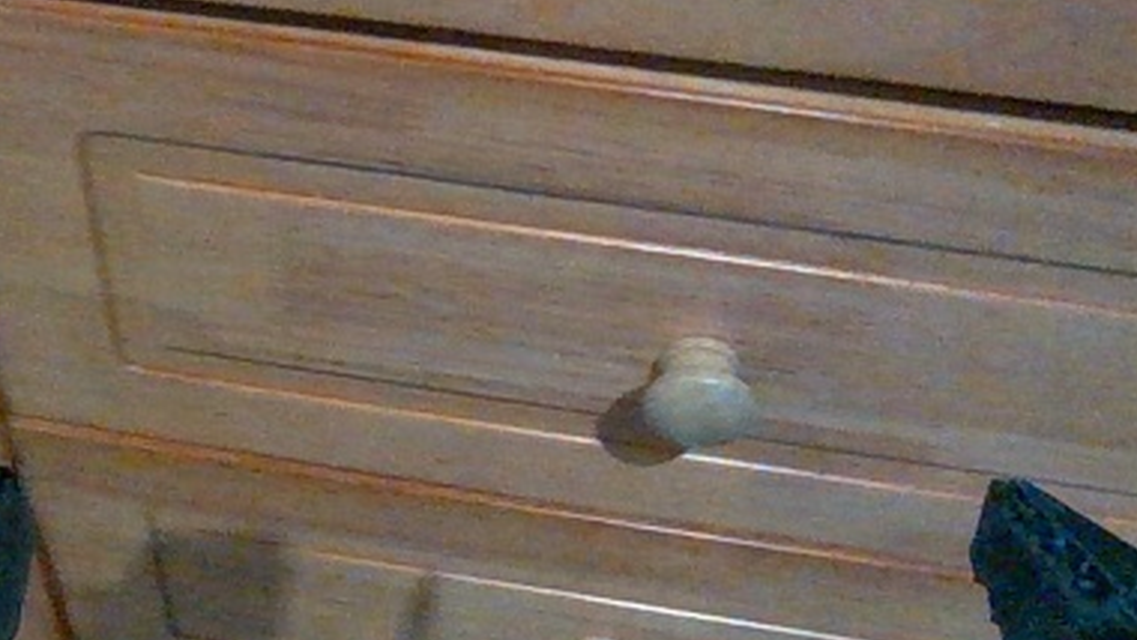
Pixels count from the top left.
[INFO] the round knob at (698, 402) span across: 2.2 centimeters.
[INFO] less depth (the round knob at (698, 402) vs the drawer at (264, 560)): The round knob.
